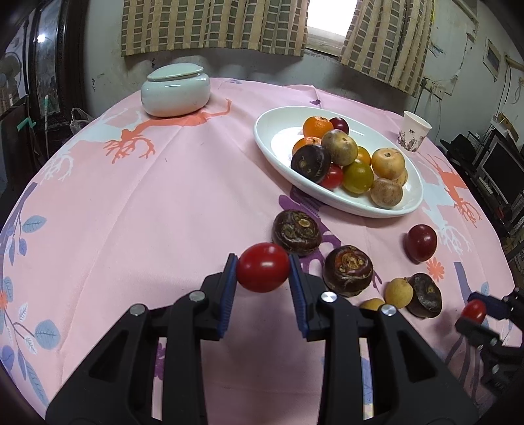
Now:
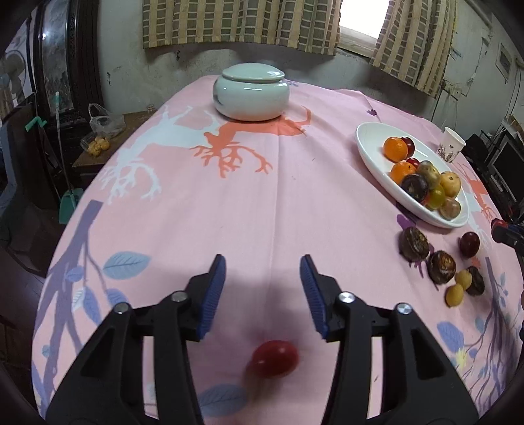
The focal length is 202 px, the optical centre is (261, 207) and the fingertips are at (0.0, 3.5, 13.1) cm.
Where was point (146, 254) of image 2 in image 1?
[45, 218]
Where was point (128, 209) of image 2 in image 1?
[48, 187]
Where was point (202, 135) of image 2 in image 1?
[120, 131]
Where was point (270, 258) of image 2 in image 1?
[107, 234]
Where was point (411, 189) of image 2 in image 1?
[303, 163]
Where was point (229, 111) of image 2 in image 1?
[150, 109]
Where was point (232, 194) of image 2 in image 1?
[110, 175]
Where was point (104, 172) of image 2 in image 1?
[47, 163]
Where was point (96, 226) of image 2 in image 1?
[28, 199]
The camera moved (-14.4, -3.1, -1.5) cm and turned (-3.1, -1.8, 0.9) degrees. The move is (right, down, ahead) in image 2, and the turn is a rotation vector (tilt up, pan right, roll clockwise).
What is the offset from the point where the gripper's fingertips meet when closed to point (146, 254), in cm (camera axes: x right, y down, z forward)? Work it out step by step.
Match in image 1: (45, 218)
Lens distortion: too large to triangulate
Depth: about 14.7 cm
Right of the camera: about -9.8 cm
Down from the camera: about 4.0 cm
Offset = (right, down, depth) - fingertips = (-9.8, 4.0, 14.7) - (0.0, 3.5, 13.1) = (-9.8, 0.5, 1.6) cm
Would the fingertips close on that exact spot? no
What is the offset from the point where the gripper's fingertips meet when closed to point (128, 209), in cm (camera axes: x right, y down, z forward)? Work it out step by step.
Match in image 1: (48, 187)
Lens distortion: too large to triangulate
Depth: about 17.0 cm
Right of the camera: about -13.4 cm
Down from the camera: about 0.2 cm
Offset = (right, down, depth) - fingertips = (-13.4, 0.2, 17.0) - (0.0, 3.5, 13.1) = (-13.4, -3.3, 3.9) cm
Would the fingertips close on that exact spot? no
